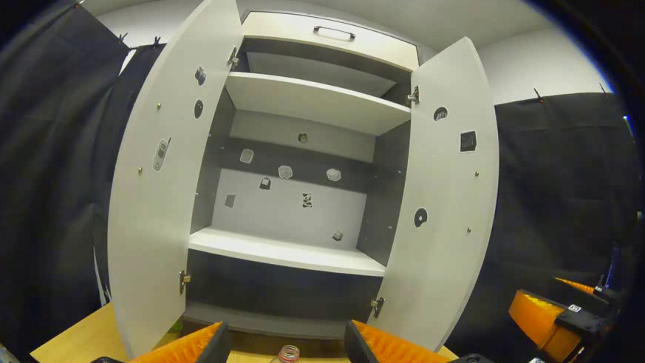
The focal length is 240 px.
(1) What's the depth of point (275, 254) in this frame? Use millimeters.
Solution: 493
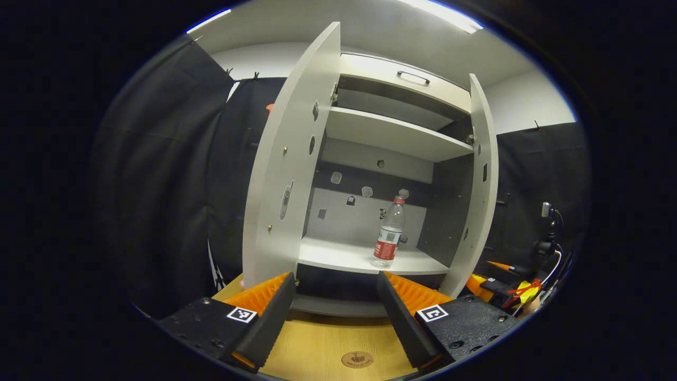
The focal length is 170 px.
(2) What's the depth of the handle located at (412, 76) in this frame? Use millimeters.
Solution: 397
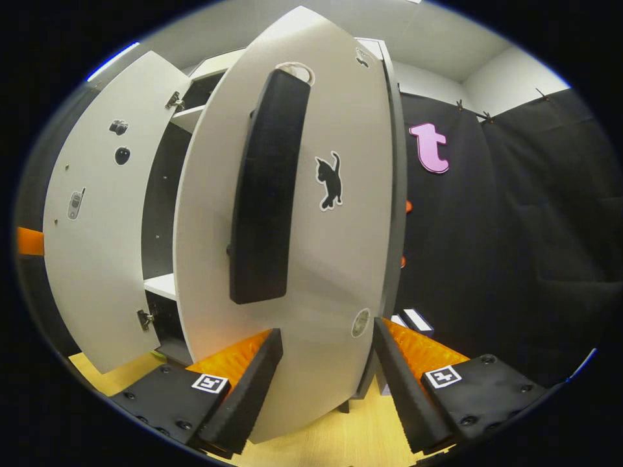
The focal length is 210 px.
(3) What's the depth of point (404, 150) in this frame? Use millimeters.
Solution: 282
